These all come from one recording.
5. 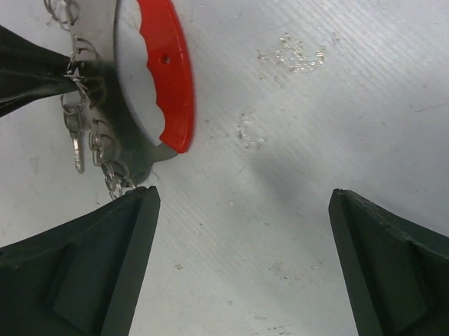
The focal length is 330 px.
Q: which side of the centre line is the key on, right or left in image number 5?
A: Left.
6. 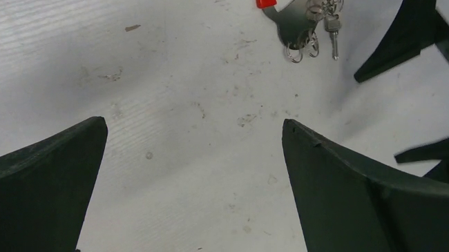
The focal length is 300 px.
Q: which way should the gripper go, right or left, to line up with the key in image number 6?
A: Right.
